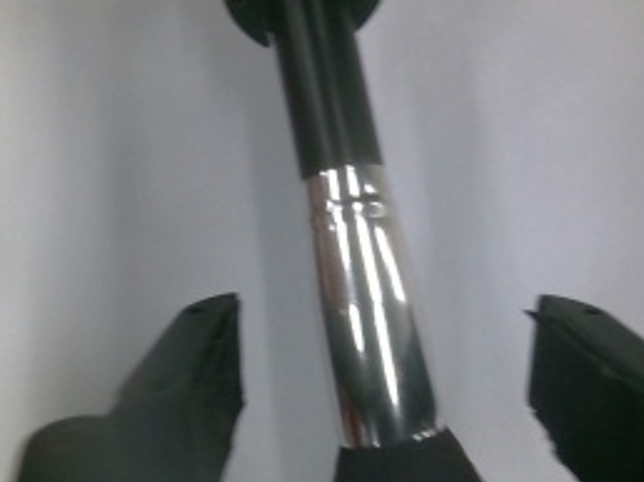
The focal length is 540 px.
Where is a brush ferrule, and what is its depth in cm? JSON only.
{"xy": [388, 415], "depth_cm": 9.3}
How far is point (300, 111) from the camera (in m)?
0.10
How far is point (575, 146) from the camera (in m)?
0.16
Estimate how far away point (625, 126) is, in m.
0.16
